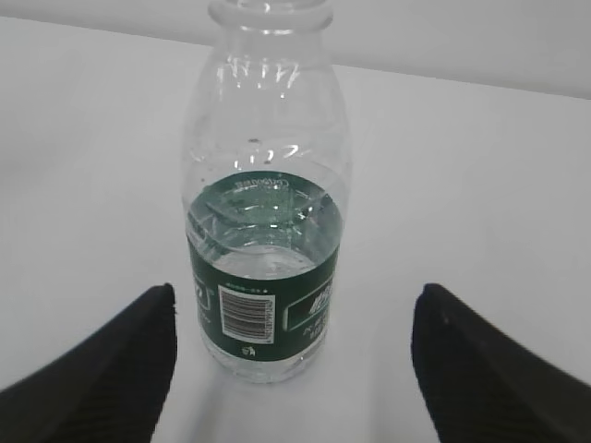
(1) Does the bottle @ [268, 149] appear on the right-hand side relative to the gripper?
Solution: No.
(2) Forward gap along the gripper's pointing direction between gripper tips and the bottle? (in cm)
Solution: 22.5 centimetres.
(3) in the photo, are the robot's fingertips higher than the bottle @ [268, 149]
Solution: No.
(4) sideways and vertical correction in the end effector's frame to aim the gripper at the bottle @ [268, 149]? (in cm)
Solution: Left 1.4 centimetres, down 2.9 centimetres.
